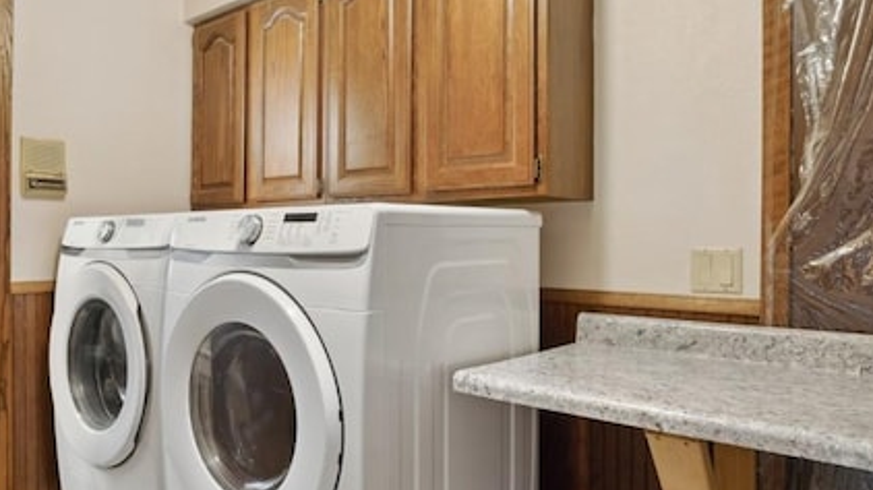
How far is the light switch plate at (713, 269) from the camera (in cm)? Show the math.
Endpoints: (689, 271), (743, 271)
True span ~ 12.7 cm
Span in pixels = 743 - 689 = 54 px
Focal length ~ 660 px
Distance = focal length * true span / span in pixels = 660 * 12.7 / 54 = 155.2 cm
